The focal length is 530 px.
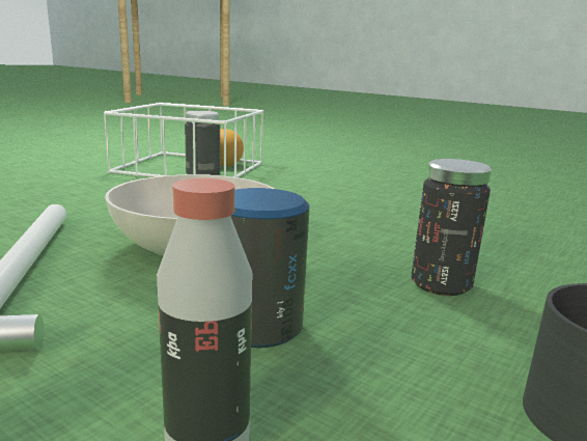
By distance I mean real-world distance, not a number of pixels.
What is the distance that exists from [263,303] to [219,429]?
0.412 feet

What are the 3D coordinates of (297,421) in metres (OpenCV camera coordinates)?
(0.002, 0.125, 0.325)

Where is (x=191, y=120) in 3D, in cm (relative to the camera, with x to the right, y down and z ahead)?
(-16.6, -16.1, 87.6)

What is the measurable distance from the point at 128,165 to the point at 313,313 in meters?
0.649

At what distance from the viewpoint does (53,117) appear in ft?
5.239

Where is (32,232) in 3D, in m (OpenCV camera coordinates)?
(-0.274, 0.013, 0.557)

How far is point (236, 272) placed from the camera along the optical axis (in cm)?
26.1

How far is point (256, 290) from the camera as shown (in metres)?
0.388

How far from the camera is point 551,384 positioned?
31.8 cm

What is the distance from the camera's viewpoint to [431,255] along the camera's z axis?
19.86 inches

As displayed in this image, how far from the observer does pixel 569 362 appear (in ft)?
1.002

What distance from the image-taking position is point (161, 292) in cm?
26.2

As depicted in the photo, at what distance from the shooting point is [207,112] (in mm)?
928

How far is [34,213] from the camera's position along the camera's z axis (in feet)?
2.314
